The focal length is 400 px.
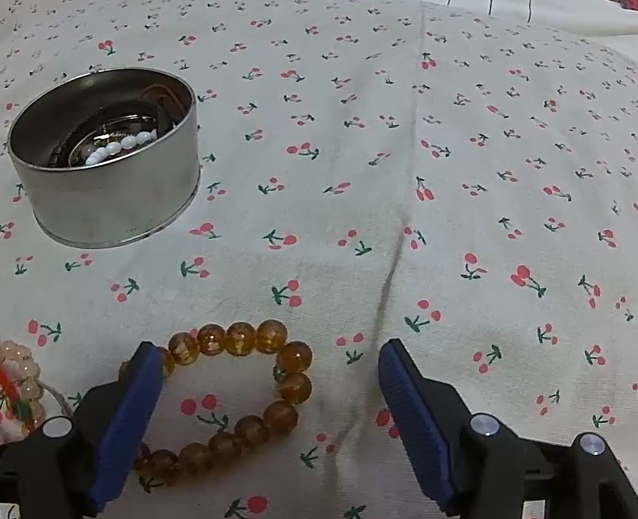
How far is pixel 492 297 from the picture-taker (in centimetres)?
15.3

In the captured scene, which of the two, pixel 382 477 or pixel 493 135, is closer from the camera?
pixel 382 477

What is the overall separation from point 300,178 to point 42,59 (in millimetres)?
272

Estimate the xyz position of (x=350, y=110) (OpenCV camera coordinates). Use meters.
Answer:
(0.021, -0.092, 0.234)

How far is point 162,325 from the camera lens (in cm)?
14.5

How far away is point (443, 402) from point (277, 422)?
0.209 ft

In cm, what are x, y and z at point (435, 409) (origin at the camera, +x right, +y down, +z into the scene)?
(2.8, 3.5, 8.7)

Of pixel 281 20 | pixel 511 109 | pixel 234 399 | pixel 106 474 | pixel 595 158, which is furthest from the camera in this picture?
pixel 281 20

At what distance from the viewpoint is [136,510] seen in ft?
0.35

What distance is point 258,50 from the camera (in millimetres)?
283

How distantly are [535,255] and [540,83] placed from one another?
8.17 inches

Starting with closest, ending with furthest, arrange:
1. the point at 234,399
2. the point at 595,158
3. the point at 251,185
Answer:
the point at 234,399 → the point at 251,185 → the point at 595,158

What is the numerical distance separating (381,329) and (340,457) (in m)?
0.05

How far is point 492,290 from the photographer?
6.11 inches

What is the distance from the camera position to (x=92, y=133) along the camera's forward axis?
189 millimetres

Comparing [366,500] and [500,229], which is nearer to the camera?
[366,500]

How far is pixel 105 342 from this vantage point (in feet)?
0.46

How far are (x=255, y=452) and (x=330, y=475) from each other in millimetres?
27

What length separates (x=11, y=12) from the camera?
320 millimetres

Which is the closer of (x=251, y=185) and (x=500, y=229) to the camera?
(x=500, y=229)

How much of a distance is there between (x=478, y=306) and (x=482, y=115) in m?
0.16

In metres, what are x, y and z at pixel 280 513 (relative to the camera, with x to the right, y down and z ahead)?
(-0.010, 0.085, 0.112)

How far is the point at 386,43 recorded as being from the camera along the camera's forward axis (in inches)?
11.45
